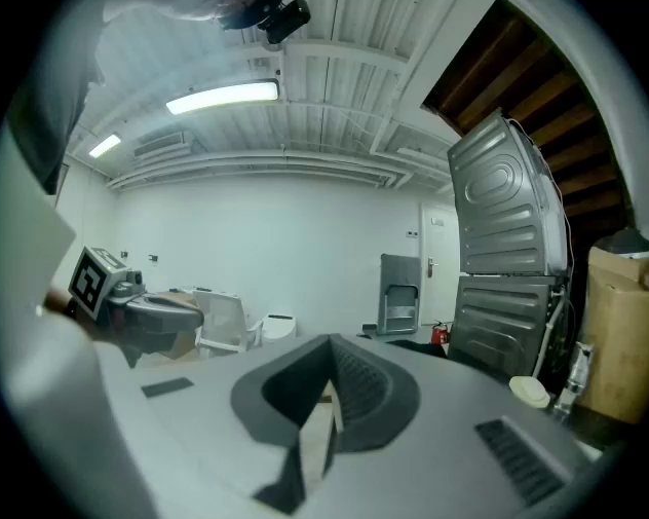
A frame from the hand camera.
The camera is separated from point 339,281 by 7.0 ft.
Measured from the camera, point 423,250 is 7.5 ft away.
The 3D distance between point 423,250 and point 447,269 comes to 2.1 ft.
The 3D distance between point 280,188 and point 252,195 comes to 1.5 ft.
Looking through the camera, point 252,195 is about 7.0 ft away.
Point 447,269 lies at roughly 7.6 ft from the camera.
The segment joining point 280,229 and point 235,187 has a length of 3.5 ft.
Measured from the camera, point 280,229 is 7.0 ft away.
